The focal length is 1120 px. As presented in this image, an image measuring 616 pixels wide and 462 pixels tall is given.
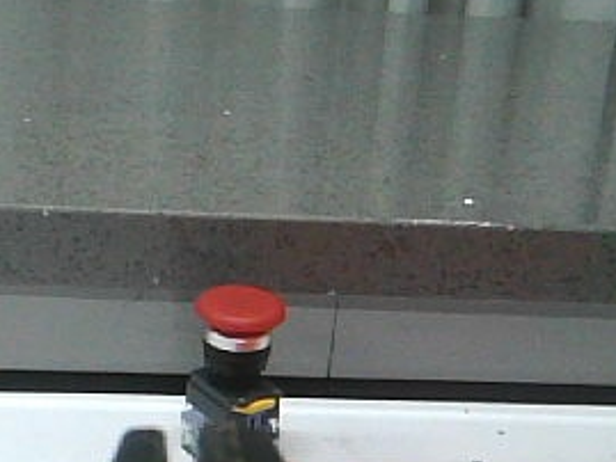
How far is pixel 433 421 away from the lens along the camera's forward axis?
550 mm

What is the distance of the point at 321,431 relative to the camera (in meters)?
0.53

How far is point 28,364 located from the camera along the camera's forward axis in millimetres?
543

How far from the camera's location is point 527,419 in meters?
0.56

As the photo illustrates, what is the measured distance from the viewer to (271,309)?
1.540 ft

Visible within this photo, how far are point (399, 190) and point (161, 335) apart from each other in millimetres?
140

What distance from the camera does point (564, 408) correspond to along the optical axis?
57.4 cm

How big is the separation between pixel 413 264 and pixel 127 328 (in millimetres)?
141

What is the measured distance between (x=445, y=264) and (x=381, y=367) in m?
0.07

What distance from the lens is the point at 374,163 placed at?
0.61 meters

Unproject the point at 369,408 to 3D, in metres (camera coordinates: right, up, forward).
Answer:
(0.030, -0.087, 0.556)

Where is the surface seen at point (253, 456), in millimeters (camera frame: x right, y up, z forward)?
(-5, -22, 110)

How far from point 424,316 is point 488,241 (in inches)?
2.03

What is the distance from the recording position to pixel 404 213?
0.54 metres

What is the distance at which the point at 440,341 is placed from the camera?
0.57 metres

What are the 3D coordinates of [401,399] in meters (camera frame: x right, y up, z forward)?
(0.047, -0.085, 0.574)
